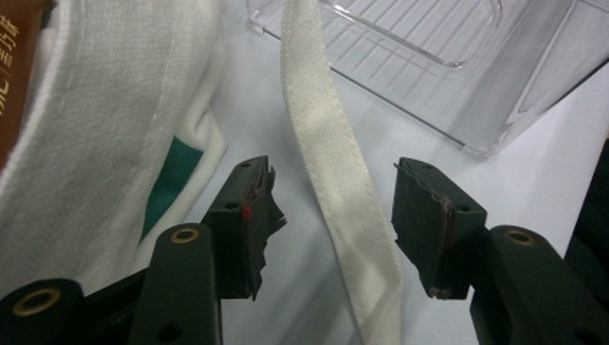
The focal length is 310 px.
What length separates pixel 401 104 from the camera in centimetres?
16.2

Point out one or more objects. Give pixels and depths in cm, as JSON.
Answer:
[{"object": "bag fabric", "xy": [173, 178], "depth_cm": 11.7}]

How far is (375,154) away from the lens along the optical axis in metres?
0.148

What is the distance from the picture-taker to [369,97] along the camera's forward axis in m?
0.163

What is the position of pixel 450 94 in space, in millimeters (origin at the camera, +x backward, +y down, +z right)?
(-166, -42, 78)

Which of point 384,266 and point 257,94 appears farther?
point 257,94

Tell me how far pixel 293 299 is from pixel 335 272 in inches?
0.76

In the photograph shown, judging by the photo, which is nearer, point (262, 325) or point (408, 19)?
point (262, 325)

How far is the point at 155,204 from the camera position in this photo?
0.386 feet

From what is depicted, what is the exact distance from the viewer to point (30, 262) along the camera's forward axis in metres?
0.051

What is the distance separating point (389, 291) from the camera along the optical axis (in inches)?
4.48

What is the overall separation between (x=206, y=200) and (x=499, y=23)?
0.204 metres

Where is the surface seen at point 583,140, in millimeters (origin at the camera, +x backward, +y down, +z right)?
(-157, -17, 141)

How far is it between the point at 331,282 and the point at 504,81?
146mm

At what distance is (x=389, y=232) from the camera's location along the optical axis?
121 mm

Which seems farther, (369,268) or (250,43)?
(250,43)

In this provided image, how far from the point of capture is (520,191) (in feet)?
0.467

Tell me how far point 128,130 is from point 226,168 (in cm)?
8.2
